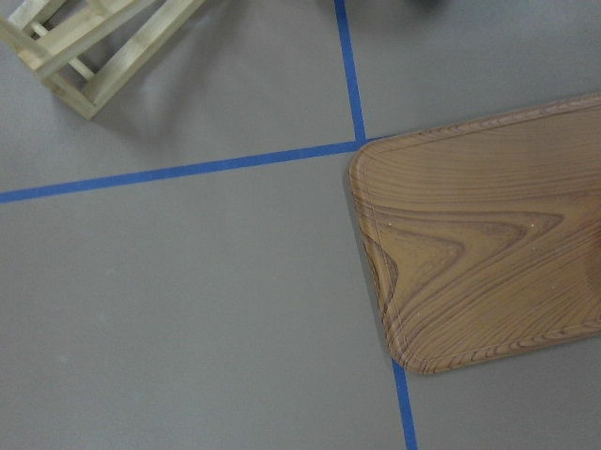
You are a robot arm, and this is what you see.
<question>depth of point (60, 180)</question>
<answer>16.5 in</answer>
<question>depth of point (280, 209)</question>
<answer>16.3 in</answer>
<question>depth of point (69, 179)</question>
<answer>16.5 in</answer>
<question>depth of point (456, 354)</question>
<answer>15.4 in</answer>
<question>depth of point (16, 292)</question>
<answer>16.1 in</answer>
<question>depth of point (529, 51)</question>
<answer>16.8 in</answer>
